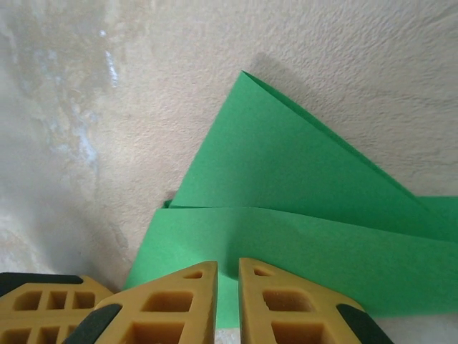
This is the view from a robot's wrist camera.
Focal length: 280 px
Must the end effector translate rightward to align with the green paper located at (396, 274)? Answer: yes
